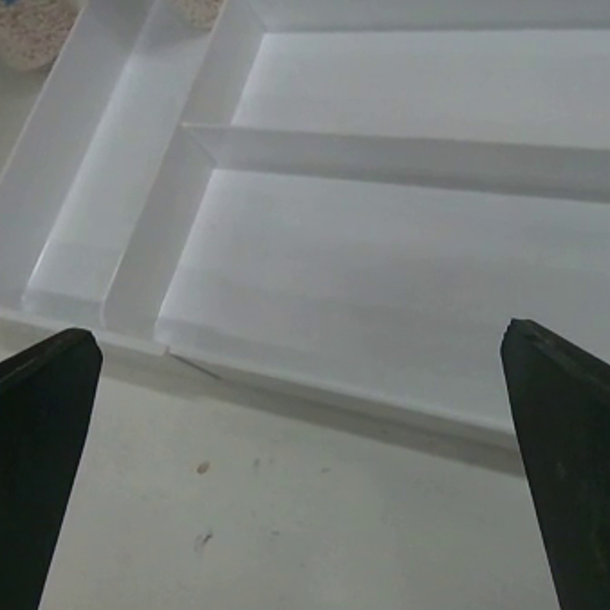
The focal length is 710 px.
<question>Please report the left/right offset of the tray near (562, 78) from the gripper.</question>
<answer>right by 11 cm</answer>
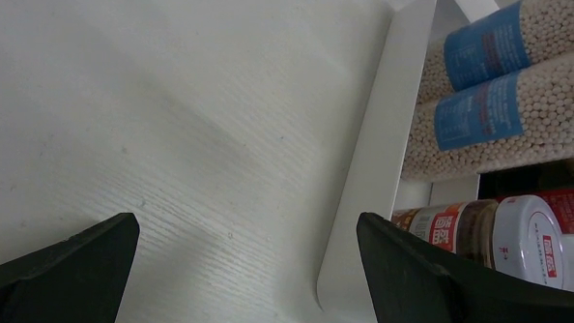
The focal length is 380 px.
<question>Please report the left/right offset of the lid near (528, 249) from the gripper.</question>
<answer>right by 13 cm</answer>
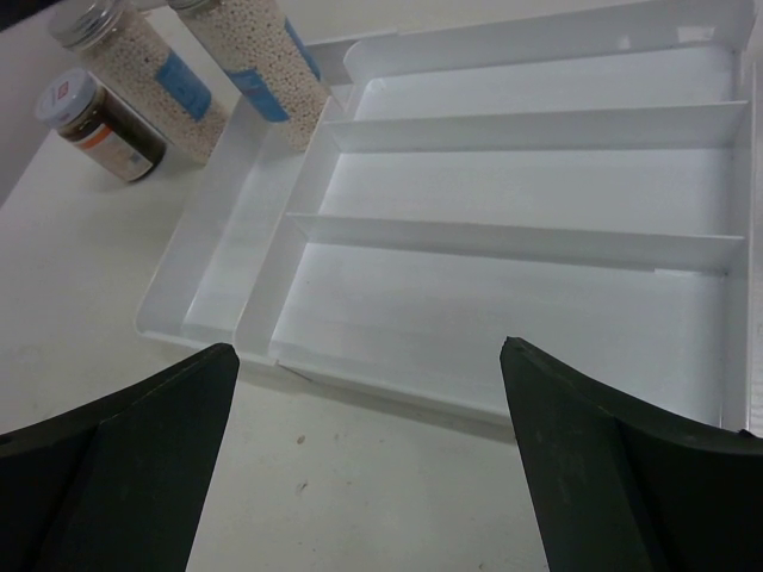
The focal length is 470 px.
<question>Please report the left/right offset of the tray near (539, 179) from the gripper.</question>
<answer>right by 11 cm</answer>
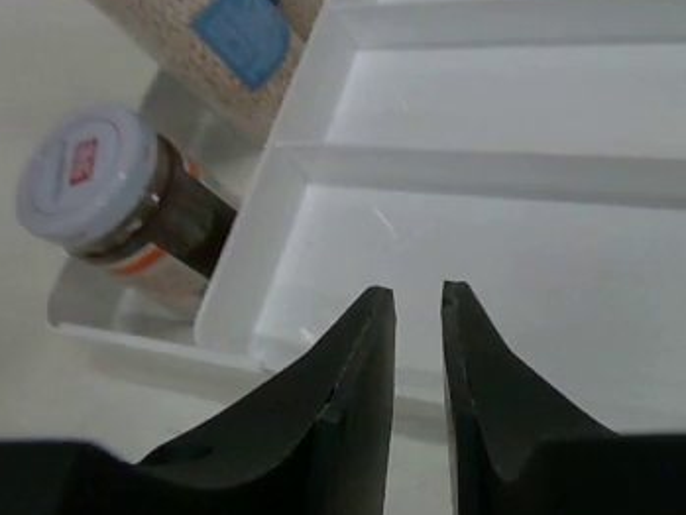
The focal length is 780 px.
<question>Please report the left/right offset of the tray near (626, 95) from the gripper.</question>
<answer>right by 9 cm</answer>
